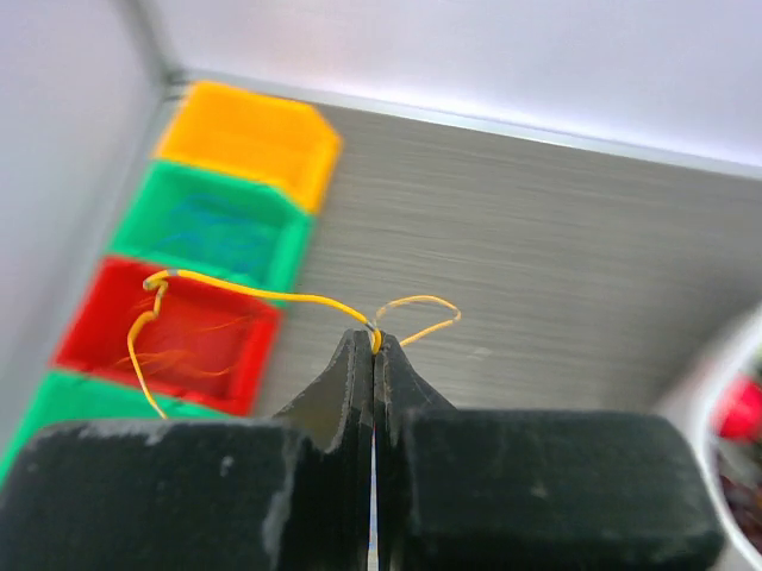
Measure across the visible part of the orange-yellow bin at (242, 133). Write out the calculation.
Real span ≈ 19.5 cm
Opposite edges: (178, 111), (332, 167)
Span in the image = √((332 - 178)² + (167 - 111)²) = 164 px
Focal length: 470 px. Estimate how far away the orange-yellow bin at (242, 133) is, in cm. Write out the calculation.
Distance = focal length × real span / span in the image = 470 × 19.5 / 164 = 55.9 cm
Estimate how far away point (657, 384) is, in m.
0.562
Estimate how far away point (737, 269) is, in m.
0.639
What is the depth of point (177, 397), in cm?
43.0
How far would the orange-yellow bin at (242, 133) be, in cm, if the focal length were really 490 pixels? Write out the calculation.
Distance = focal length × real span / span in the image = 490 × 19.5 / 164 = 58.3 cm
